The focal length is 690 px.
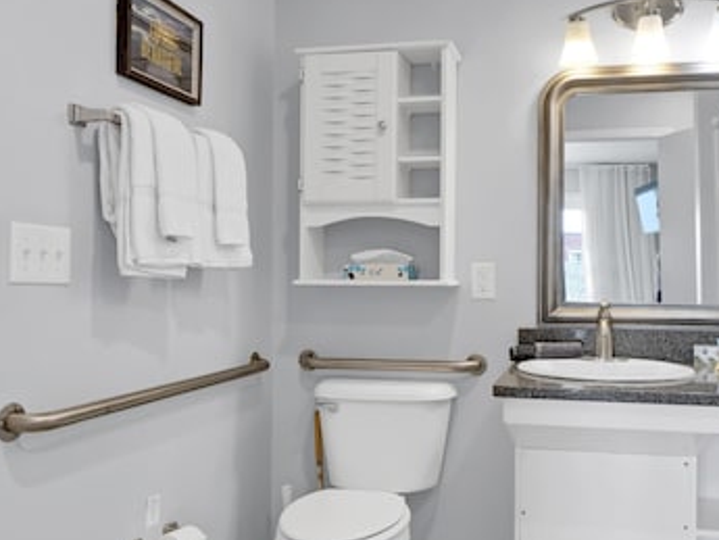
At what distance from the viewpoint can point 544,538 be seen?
1956mm

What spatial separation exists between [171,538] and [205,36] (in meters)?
1.49

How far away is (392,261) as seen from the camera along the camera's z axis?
2449mm

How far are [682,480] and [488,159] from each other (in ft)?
4.05

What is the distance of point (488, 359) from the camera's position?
7.91 ft

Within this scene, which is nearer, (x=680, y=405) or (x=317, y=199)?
(x=680, y=405)

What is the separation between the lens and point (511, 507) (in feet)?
7.81

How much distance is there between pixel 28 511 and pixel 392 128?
1.50 metres

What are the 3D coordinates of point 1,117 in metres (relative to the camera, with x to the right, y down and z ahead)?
(-0.71, -0.31, 1.51)

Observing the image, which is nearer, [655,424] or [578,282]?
[655,424]

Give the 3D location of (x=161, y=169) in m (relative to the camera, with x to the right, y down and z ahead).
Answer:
(-0.47, -0.24, 1.76)

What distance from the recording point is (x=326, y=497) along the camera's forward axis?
2118 millimetres

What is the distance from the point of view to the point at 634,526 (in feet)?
6.12

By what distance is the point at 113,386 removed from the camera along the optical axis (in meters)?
1.82

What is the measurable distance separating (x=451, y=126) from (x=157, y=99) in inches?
36.8

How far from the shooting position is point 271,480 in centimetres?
265

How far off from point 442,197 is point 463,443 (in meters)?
0.88

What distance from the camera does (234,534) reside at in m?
2.39

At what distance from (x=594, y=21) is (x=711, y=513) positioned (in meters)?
1.68

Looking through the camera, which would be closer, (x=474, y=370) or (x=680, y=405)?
(x=680, y=405)

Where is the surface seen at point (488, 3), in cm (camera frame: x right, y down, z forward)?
(47, -95, 244)
